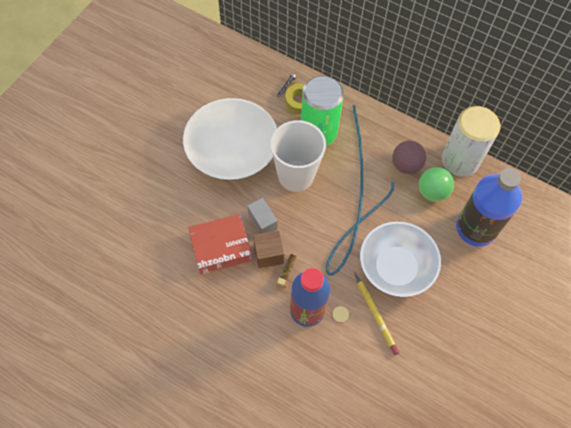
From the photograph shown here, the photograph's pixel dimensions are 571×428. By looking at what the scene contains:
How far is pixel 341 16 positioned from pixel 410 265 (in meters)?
0.765

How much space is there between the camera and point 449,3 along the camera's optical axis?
4.562ft

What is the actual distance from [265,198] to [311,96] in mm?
187

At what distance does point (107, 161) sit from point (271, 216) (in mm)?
308

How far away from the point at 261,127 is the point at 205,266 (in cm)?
27.9

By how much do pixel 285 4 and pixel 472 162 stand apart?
78.2 centimetres

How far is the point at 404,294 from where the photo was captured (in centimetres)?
102.0

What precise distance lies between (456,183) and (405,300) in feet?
0.772

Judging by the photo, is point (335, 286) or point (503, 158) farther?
point (503, 158)

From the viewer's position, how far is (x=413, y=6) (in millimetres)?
1451

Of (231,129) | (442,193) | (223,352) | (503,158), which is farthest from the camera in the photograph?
(503,158)

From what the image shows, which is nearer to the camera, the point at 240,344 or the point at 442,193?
the point at 240,344

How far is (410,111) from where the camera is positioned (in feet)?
5.747

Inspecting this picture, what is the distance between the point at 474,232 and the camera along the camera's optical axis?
41.75 inches

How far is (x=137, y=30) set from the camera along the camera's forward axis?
1278 millimetres

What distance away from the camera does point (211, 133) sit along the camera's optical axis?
1.175 m

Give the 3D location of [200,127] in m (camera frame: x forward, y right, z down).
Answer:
(1.167, -0.148, -0.150)

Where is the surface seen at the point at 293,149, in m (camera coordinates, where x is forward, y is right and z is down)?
(1.128, 0.014, -0.109)

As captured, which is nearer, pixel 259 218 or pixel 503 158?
pixel 259 218

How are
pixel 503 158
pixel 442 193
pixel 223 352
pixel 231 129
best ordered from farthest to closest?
pixel 503 158
pixel 231 129
pixel 442 193
pixel 223 352

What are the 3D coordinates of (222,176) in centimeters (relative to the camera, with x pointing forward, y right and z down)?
(111.6, -10.5, -6.2)

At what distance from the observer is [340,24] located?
1.624m

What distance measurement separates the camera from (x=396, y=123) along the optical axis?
1198 mm
